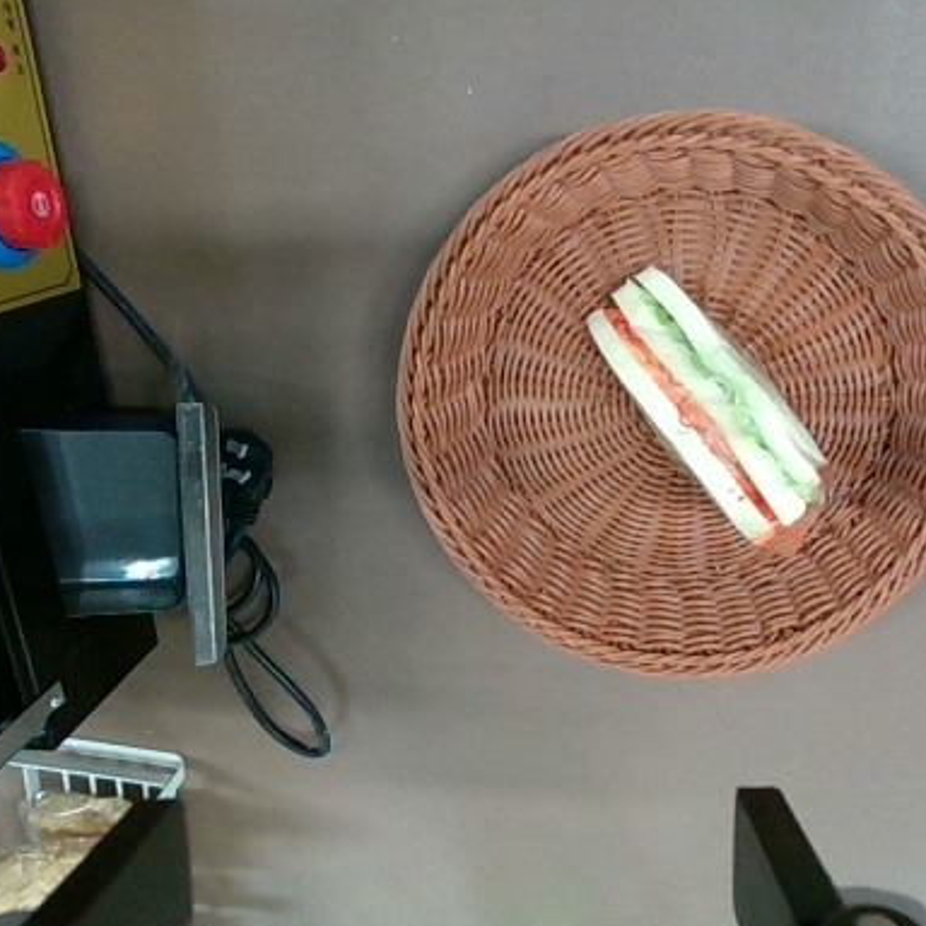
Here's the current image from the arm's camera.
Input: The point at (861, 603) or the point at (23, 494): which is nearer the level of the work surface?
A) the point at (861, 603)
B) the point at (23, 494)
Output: A)
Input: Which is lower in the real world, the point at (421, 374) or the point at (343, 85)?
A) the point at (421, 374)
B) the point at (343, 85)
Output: B)
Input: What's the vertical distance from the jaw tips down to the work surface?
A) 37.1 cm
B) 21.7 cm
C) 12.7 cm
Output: A)
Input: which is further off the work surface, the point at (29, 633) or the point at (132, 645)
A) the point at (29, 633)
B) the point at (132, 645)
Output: A)
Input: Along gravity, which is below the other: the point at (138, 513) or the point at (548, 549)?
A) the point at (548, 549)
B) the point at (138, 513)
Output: A)
